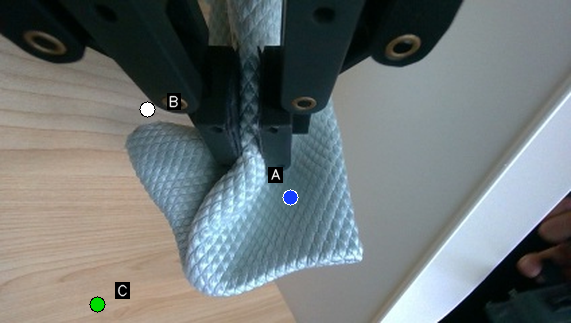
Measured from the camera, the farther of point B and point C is point C.
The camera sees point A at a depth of 0.098 meters.
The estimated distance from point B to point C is 0.182 meters.
